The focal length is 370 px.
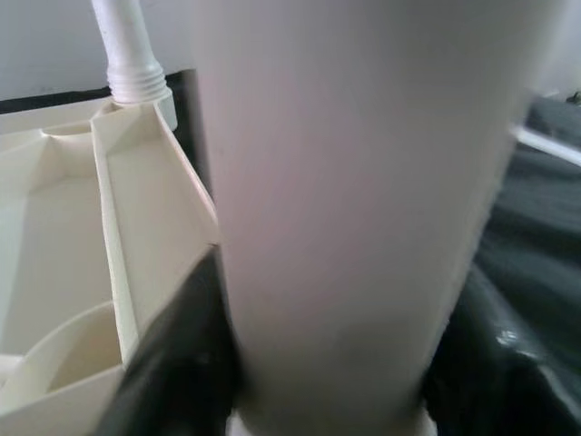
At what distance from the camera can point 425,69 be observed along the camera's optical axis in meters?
0.047

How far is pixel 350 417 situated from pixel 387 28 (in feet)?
0.193

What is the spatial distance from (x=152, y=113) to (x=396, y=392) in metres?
0.319

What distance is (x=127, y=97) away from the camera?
1.036 feet

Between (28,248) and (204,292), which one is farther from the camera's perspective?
(28,248)

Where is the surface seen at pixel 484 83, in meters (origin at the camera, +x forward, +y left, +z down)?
(0.049, -0.026, -0.017)

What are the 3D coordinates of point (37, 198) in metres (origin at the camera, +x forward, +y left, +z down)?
(0.300, 0.206, -0.013)

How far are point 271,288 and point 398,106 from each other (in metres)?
0.031

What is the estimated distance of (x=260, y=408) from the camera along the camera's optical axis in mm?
64

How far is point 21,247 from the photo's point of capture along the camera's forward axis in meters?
0.254

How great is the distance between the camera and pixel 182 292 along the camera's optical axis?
6.3 centimetres

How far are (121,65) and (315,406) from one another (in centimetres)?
32.4

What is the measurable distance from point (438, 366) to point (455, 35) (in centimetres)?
5.0

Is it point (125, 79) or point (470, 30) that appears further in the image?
point (125, 79)

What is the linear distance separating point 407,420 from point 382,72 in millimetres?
57

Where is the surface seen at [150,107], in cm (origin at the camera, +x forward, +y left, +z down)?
(32.1, 12.2, -9.3)

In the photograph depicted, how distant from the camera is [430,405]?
0.204 ft

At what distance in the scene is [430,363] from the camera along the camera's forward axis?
6.2cm

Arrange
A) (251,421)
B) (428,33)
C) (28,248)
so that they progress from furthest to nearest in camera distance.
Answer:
(28,248) → (251,421) → (428,33)

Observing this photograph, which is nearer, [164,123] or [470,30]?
[470,30]

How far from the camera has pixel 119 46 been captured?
301 mm

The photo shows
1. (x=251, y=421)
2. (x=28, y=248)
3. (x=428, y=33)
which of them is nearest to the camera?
(x=428, y=33)

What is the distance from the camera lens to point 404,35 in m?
0.045
